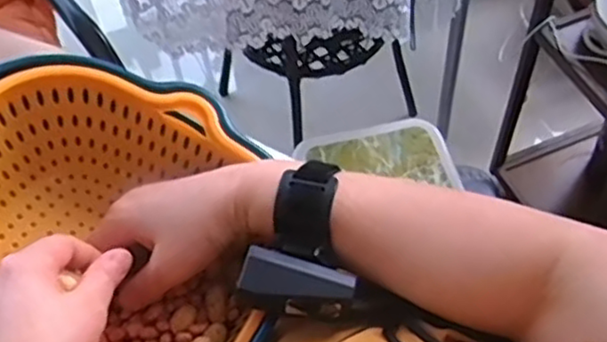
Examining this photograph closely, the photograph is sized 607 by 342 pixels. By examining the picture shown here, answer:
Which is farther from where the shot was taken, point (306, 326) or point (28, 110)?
point (28, 110)

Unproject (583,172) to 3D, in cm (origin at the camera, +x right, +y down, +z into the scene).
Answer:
(57.0, 0.2, 132.5)

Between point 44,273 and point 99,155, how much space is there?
0.552 ft

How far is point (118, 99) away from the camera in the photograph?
19.96 inches

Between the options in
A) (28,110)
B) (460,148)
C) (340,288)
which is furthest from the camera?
(460,148)

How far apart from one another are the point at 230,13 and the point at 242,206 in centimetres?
47.7

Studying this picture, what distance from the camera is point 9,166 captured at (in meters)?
0.515

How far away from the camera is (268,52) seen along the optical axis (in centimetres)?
119.8

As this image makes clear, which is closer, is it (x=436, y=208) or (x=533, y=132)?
(x=436, y=208)

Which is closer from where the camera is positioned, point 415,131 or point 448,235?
point 448,235

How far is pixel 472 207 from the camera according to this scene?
407mm

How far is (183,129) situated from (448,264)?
21.9 centimetres

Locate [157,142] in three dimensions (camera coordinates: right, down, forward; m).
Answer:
(-0.108, -0.021, 0.521)

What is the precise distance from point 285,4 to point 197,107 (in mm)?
358

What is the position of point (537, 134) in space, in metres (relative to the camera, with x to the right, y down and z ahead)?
(0.490, -0.078, 1.378)

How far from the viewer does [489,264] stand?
0.395 metres

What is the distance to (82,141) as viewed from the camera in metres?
0.538

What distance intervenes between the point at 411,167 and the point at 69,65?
1.934ft

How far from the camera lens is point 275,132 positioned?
1473 millimetres

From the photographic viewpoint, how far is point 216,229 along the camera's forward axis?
43.2 cm

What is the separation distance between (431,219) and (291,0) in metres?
0.470

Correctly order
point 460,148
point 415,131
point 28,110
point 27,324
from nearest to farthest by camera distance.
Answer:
point 27,324 → point 28,110 → point 415,131 → point 460,148

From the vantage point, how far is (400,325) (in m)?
0.415
